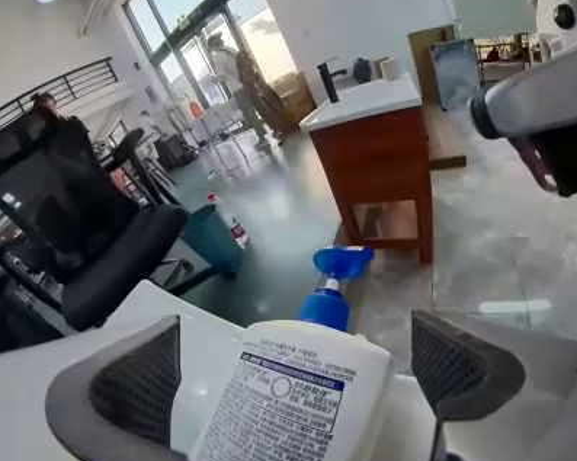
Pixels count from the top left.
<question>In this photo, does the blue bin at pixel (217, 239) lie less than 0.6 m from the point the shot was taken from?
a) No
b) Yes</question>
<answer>a)</answer>
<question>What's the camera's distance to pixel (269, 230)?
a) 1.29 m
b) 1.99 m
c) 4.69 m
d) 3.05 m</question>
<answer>a)</answer>
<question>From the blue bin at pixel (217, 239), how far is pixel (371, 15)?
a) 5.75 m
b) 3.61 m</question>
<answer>b)</answer>
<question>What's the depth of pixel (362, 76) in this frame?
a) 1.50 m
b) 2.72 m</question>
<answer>b)</answer>
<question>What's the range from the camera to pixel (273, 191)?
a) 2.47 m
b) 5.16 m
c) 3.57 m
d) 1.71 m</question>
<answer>d)</answer>
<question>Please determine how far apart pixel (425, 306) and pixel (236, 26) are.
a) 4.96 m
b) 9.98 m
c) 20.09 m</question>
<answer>a)</answer>
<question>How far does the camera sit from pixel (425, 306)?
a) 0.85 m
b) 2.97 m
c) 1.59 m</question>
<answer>a)</answer>
